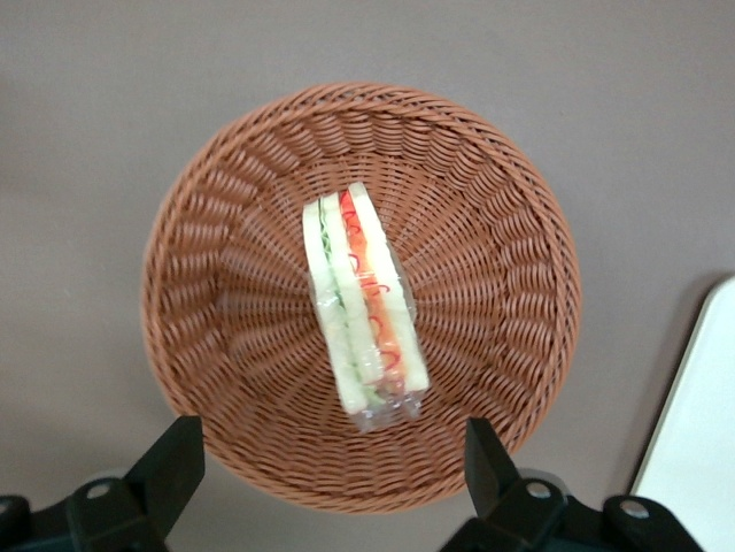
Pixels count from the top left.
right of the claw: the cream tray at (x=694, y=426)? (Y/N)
Y.
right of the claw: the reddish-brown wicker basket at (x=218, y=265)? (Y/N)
N.
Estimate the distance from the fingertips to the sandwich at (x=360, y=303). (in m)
0.092 m.
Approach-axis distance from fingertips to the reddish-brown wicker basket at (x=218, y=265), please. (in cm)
17.7 cm.
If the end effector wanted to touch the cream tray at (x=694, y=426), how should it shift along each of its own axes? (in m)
Right by 0.281 m, down by 0.099 m, forward by 0.187 m.
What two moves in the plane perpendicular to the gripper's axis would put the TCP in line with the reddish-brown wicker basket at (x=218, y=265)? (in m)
Left by 0.100 m, up by 0.036 m.
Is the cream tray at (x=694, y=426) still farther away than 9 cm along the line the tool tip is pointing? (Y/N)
Y.
